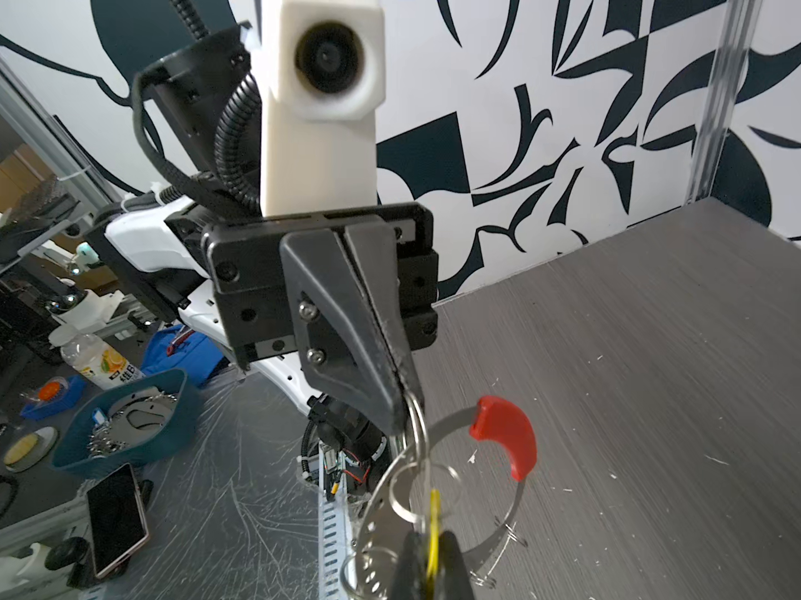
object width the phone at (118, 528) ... 88 mm
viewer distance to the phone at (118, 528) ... 570 mm
